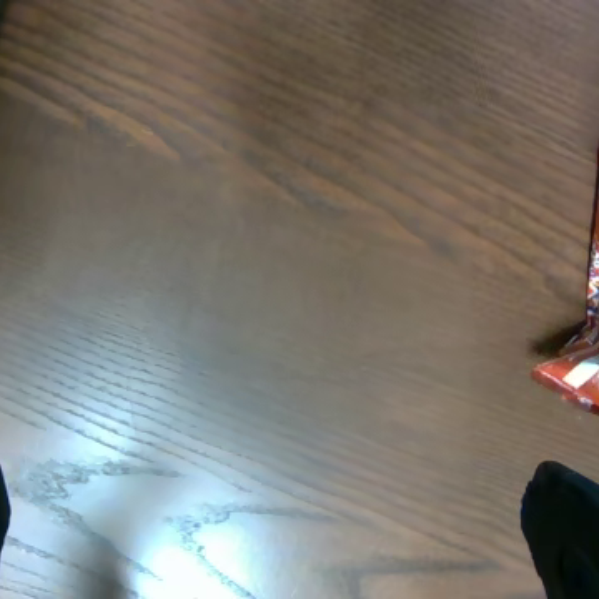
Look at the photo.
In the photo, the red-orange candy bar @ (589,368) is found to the right of the gripper.
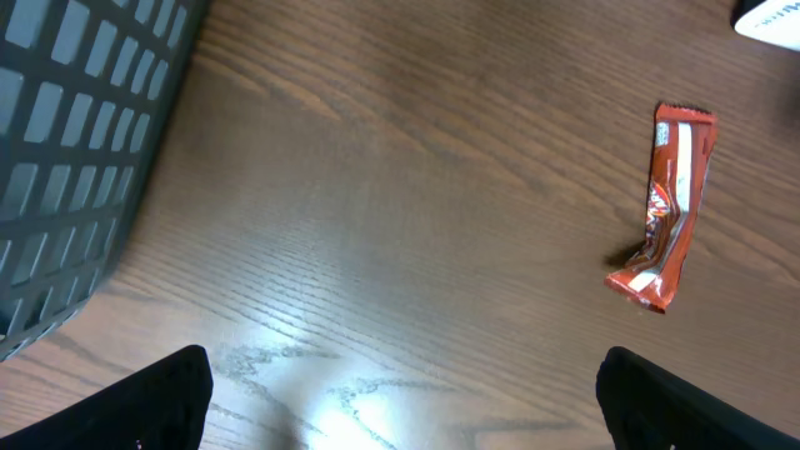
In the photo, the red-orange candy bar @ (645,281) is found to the right of the gripper.
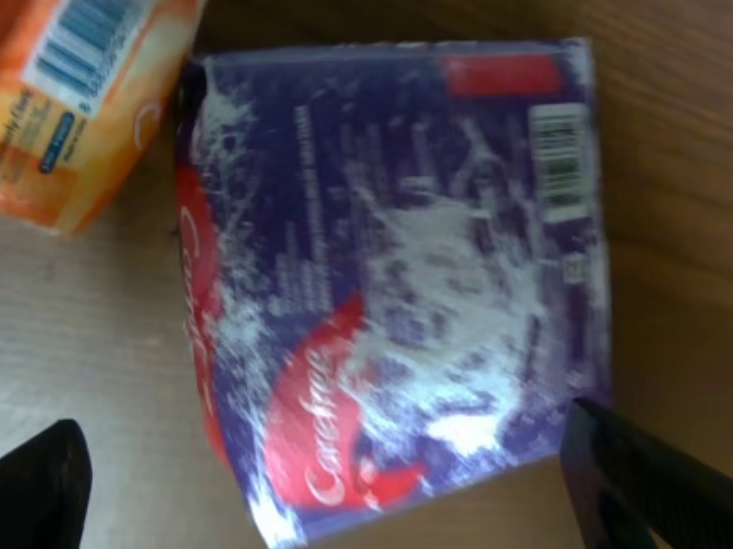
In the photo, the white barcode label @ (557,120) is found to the right of the gripper.
